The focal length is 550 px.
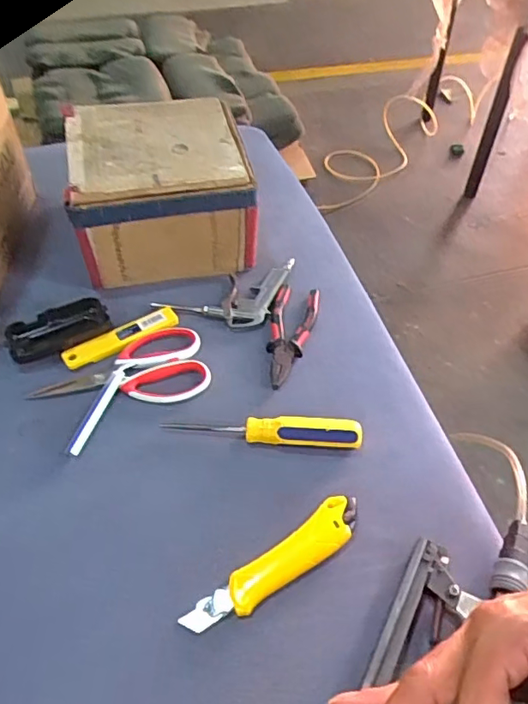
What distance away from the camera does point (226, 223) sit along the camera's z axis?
2.175 ft

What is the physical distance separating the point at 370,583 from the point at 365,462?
0.12 meters

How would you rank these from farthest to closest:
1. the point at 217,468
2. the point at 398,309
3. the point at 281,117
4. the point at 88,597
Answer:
the point at 281,117 > the point at 398,309 > the point at 217,468 > the point at 88,597

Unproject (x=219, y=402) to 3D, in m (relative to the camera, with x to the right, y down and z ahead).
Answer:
(-0.046, 0.053, 0.578)

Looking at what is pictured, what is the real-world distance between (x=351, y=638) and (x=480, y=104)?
2.38 meters

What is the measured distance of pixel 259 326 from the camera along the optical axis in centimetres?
64.6

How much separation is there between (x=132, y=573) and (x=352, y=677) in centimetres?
20.0

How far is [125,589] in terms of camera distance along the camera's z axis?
0.47m

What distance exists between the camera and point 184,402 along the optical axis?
580 mm

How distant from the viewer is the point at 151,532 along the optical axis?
1.631 feet

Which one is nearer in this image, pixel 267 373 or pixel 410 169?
pixel 267 373

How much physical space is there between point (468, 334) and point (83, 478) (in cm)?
137.7

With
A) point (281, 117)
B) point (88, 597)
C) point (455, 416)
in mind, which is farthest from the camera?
point (281, 117)

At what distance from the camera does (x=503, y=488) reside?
134.6cm

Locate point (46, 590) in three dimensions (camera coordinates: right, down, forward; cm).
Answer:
(-19.0, 20.9, 48.1)

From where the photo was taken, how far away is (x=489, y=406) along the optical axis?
4.711ft

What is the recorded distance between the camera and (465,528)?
1.673 ft

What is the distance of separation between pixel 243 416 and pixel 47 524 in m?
0.21

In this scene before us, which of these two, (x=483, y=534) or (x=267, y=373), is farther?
(x=267, y=373)

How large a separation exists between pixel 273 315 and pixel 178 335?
11.5 cm

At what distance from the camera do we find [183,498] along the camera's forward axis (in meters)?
0.52

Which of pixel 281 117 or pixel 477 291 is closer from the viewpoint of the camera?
pixel 477 291

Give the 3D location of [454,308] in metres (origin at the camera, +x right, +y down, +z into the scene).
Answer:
(0.598, -0.136, 1.724)
